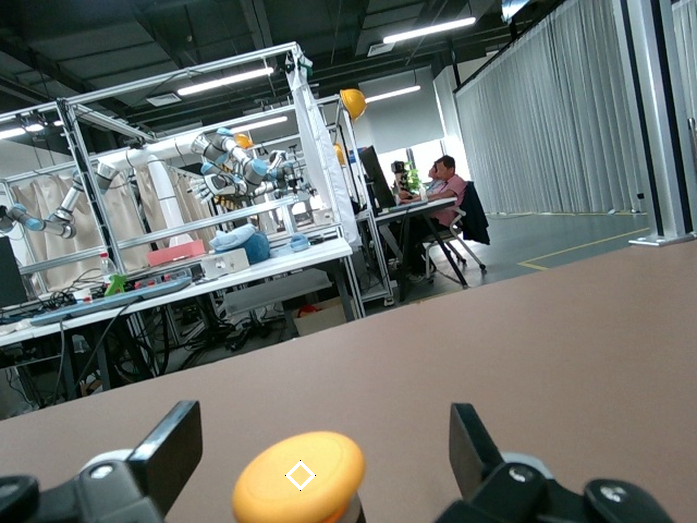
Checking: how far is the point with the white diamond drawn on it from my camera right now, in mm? 114 millimeters or so.
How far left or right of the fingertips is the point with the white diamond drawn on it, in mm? 4 millimeters left, roughly.
